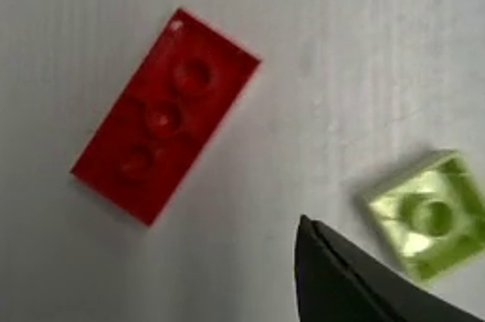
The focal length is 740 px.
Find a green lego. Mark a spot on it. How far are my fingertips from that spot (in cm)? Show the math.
Where the fingertips would meet: at (125, 236), depth ≈ 14.9 cm
Green lego: at (434, 217), depth ≈ 22.6 cm
Forward = object depth - fingertip depth = 22.6 - 14.9 = 7.7 cm
Right of the fingertips ≈ 9.2 cm
Down from the fingertips ≈ 0.3 cm
Total distance = √(forward² + right² + down²) = √(7.7² + 9.2² + 0.3²) = 12.0 cm
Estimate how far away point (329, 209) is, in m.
0.25
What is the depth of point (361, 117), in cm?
24.8
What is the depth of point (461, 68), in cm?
24.3
